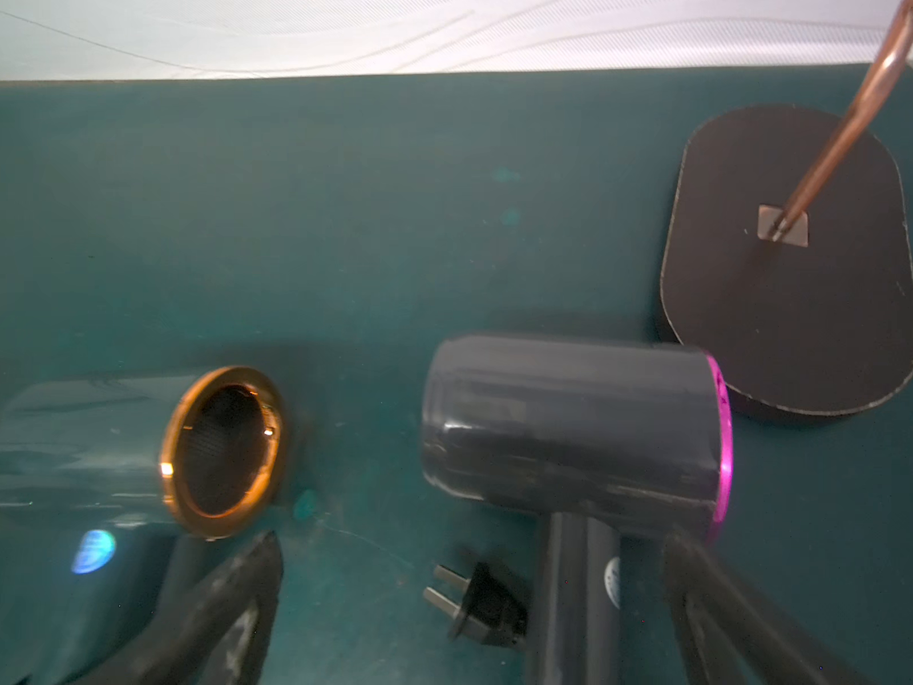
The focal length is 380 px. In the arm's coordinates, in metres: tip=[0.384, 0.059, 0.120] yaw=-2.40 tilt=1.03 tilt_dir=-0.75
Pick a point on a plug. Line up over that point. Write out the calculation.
Plug: at (489, 617)
Spot straight below the gripper: (496, 574)
Error right in the image ≈ -0.003 m
Error up in the image ≈ -0.015 m
Image right, in the arm's axes = (cos(yaw), sin(yaw)) = (cos(-2.40), sin(-2.40)) = (-0.737, -0.675)
Image up, in the arm's axes = (-sin(yaw), cos(yaw)) = (0.675, -0.737)
Move = error right · image right + error up · image up = -0.003 · (-0.737, -0.675) + (-0.015) · (0.675, -0.737) = (-0.008, 0.013) m
Goal = tip + move = (0.384, 0.059) + (-0.008, 0.013) = (0.376, 0.072) m
Distance to move = √((-0.008)² + 0.013²) = 0.015 m
Lined up before the move (within 0.02 m)? 0.015 < 0.02, so yes
